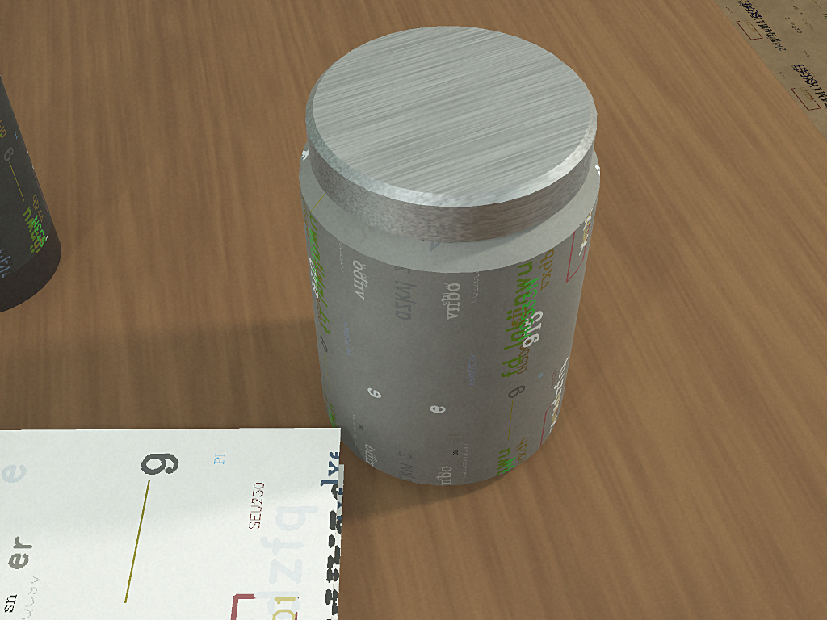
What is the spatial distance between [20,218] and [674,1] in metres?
0.327

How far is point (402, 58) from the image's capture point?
0.866ft

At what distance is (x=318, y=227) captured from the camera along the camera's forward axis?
0.254 metres

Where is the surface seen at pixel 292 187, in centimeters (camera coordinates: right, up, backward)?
(-4.8, 4.9, -40.9)

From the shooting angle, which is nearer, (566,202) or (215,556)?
(566,202)

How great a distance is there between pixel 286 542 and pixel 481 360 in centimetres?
7.4

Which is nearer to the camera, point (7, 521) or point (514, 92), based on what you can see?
point (514, 92)

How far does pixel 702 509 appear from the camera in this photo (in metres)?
0.309

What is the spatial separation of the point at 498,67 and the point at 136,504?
15.6cm

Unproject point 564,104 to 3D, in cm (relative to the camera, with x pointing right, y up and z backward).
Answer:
(3.7, 5.1, -25.1)

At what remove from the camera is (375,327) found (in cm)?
26.2

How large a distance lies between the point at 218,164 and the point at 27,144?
0.083 metres

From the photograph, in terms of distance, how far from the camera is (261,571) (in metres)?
0.273

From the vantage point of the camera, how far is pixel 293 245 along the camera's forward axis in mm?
387

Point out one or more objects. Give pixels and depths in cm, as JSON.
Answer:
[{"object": "jar", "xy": [447, 246], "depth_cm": 24.0}]

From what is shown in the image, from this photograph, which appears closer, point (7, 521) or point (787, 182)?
point (7, 521)

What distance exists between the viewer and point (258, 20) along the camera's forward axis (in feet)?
1.611

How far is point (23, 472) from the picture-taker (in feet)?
0.966
